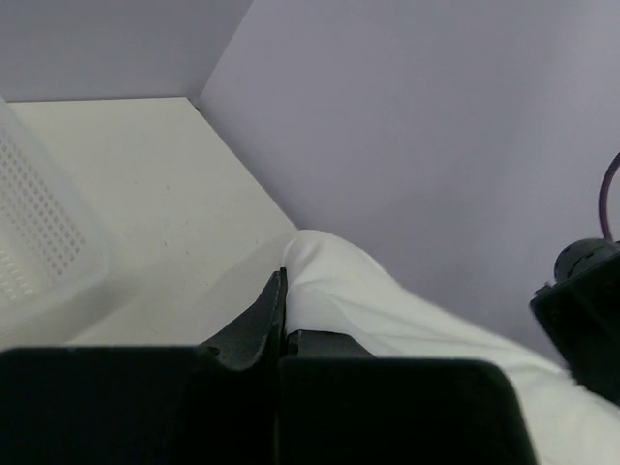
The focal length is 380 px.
[request] Identify whichever of the point at (585, 38) and the point at (550, 294) lies farther from the camera. Tell me briefly.
[reply] The more distant is the point at (585, 38).
[request] At what distance from the camera does the point at (262, 341) appear, in cm? Round it. Tell me briefly.
[reply] Estimated at 8 centimetres.
[request] how far is the point at (255, 342) from the point at (550, 294) in real life
(in cm) Round it. Tell me briefly.
[reply] About 20 centimetres.
